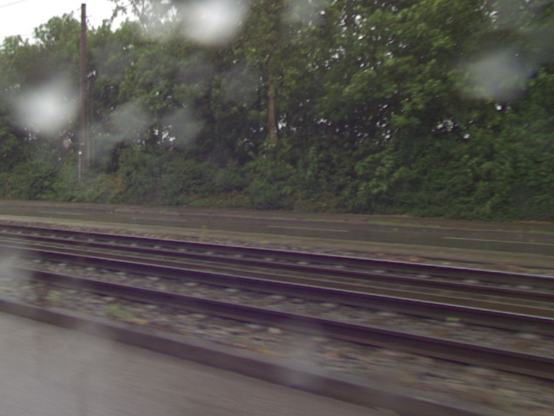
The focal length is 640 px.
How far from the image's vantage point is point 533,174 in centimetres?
2387

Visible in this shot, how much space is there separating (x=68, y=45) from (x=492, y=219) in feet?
86.8

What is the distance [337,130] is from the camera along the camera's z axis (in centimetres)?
2852

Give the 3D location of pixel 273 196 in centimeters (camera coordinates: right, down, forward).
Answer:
(-22, -51, 2923)

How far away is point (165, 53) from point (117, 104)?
444 cm

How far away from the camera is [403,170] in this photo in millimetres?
26203

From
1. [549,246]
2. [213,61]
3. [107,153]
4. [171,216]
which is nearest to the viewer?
[549,246]

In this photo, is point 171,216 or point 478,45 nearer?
point 478,45

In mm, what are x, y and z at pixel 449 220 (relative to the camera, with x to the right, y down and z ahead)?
(6256, 403, 25568)

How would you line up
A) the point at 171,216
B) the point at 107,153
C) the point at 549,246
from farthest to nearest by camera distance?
the point at 107,153 → the point at 171,216 → the point at 549,246

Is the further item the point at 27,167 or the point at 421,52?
the point at 27,167

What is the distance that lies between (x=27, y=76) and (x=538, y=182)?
29.7 metres

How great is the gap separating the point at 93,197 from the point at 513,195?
21343mm

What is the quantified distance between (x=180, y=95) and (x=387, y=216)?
471 inches

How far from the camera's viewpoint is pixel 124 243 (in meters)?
13.6

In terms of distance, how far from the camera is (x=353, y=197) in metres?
27.5

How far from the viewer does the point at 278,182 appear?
29380mm

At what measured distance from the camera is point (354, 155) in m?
28.0

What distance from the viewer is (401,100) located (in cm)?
2671

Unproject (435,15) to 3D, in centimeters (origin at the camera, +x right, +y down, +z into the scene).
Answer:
(597, -726, 2579)

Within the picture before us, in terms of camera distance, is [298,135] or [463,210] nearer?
[463,210]

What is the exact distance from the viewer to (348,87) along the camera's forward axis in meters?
25.3

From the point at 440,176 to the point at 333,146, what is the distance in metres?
4.90
